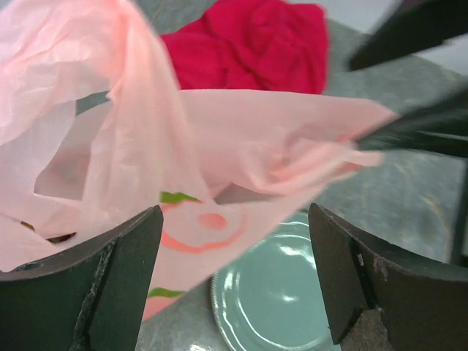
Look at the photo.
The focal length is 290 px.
Looking down the gripper's axis, the fingertips are behind the bag at <220, 146> by 8.3 centimetres.
Relative to the gripper, the bag at <220, 146> is on the left.
